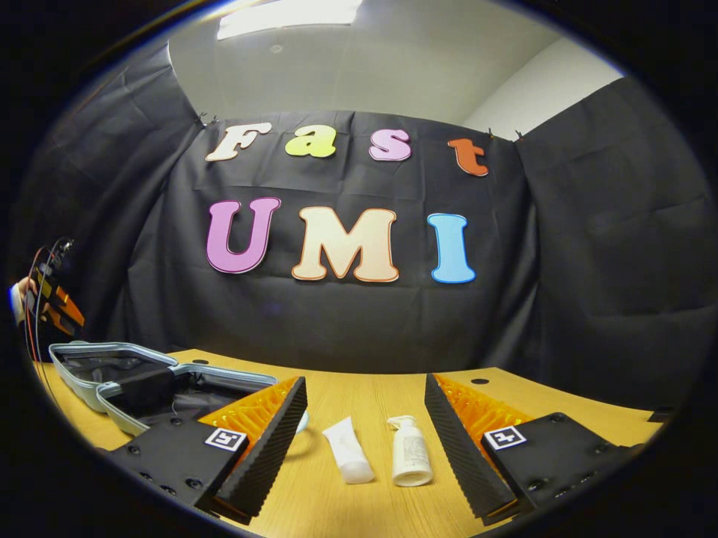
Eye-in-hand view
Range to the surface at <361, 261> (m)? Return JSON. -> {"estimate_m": 0.802}
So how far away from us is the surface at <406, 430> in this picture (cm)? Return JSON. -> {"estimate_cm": 27.6}
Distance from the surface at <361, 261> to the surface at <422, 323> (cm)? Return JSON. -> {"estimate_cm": 31.6}
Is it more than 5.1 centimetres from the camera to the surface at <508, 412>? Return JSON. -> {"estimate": true}
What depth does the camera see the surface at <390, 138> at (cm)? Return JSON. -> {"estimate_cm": 100.4}
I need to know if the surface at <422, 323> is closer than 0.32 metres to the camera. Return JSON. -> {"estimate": false}
